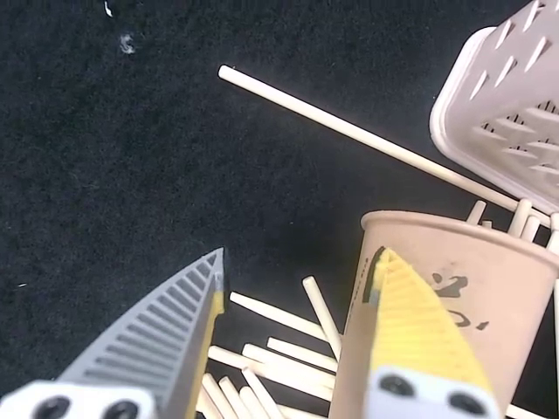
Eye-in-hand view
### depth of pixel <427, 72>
I'd estimate 7.6 inches.

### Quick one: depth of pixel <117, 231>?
About 6.8 inches from the camera.

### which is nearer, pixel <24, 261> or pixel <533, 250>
Going with pixel <533, 250>.

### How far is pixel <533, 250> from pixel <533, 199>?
It's about 3.3 inches.

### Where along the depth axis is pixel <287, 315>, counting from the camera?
Its depth is about 7.2 inches.

